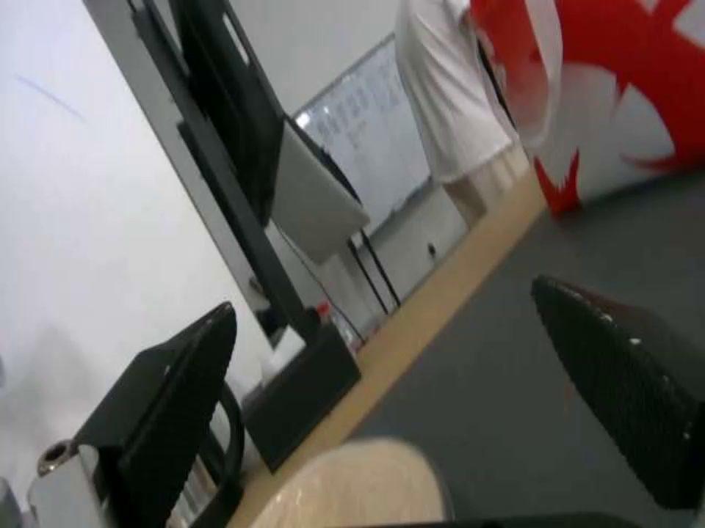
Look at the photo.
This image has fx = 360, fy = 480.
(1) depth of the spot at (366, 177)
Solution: 294.3 centimeters
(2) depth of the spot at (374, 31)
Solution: 302.8 centimeters
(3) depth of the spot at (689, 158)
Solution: 37.8 centimeters
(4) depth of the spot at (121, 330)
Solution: 70.0 centimeters
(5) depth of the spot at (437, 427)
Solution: 36.2 centimeters
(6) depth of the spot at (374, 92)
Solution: 294.7 centimeters
